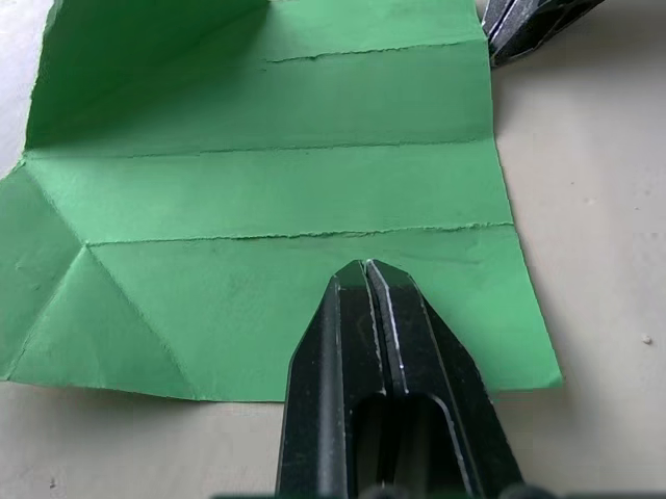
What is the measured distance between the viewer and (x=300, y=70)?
13.6cm

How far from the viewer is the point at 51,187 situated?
12.2cm

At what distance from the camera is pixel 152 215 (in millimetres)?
115

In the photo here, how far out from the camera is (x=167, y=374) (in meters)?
0.094

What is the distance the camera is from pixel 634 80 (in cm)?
13.3

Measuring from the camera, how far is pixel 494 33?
13.4 centimetres

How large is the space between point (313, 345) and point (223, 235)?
54mm

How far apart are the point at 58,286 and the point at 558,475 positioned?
0.124 meters

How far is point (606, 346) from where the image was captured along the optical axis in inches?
3.81

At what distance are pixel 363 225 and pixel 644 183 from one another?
83mm

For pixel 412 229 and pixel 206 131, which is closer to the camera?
pixel 412 229

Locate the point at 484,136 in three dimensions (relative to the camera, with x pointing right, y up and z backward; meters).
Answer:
(0.046, 0.034, -0.124)

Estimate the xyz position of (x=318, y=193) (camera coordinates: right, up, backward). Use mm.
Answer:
(-4, 15, -117)

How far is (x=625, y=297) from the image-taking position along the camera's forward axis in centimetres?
10.2

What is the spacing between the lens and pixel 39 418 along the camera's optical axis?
9.5 cm

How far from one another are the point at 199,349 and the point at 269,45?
0.348 ft

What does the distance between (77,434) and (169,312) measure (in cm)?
3.3

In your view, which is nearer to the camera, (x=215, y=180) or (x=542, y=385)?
(x=542, y=385)

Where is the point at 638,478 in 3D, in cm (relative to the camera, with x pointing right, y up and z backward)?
(6.4, -4.8, -8.5)

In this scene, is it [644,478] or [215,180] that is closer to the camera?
[644,478]
